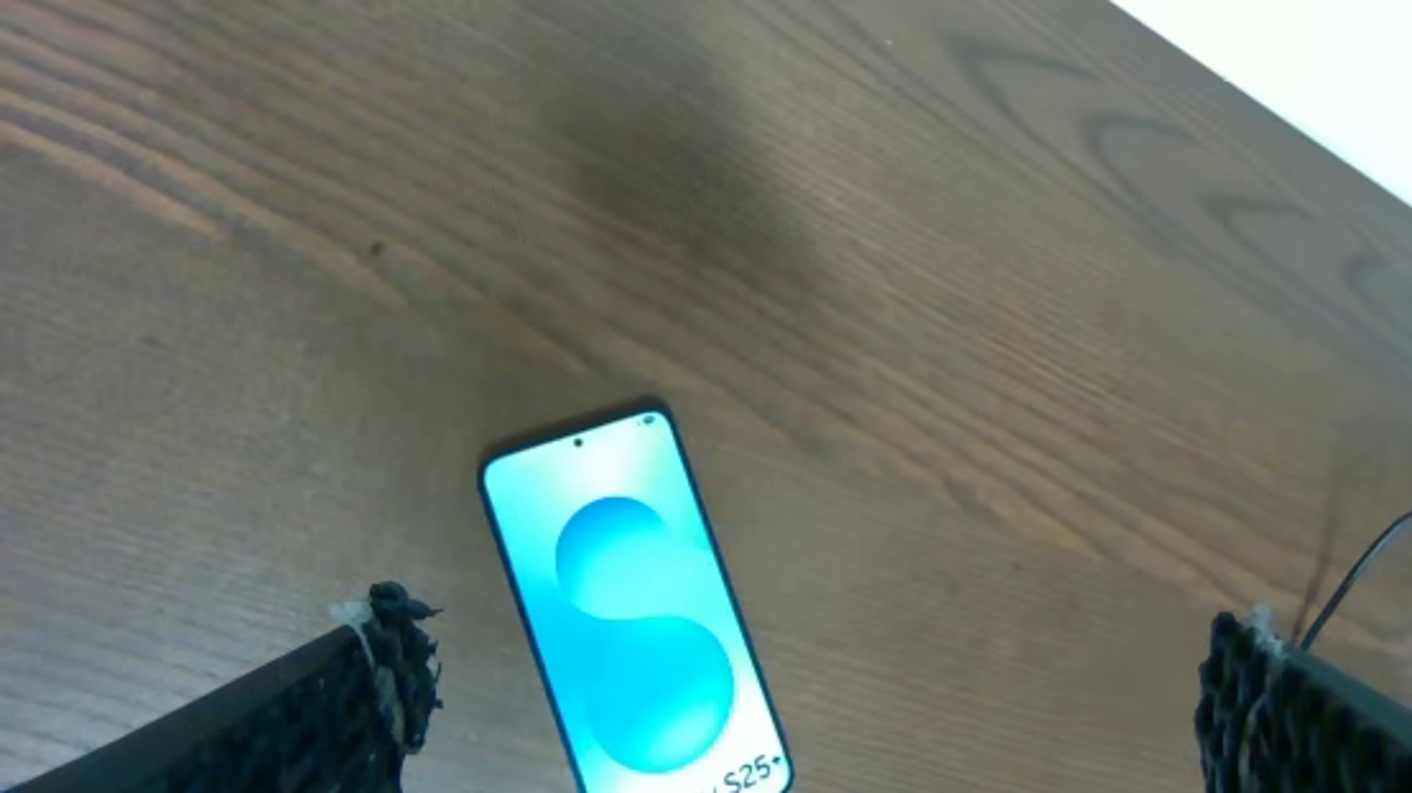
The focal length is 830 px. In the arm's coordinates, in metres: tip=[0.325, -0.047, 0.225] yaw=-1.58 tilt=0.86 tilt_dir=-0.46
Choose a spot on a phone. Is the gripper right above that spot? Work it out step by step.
Phone: pixel (630, 615)
Where the gripper would land: (527, 639)
Offset right in the image ≈ 0.035 m
Offset up in the image ≈ 0.008 m
Image right, in the arm's axes = (cos(yaw), sin(yaw)) = (cos(-1.58), sin(-1.58)) = (-0.009, -1.000)
Image up, in the arm's axes = (-sin(yaw), cos(yaw)) = (1.000, -0.009)
Move = offset right · image right + offset up · image up = 0.035 · (-0.009, -1.000) + 0.008 · (1.000, -0.009) = (0.008, -0.035) m
Target = tip + move = (0.325, -0.047) + (0.008, -0.035) = (0.333, -0.082) m
Distance to move = √(0.008² + (-0.035)²) = 0.036 m
Lined up (within 0.02 m)? 0.036 ≥ 0.02, so no
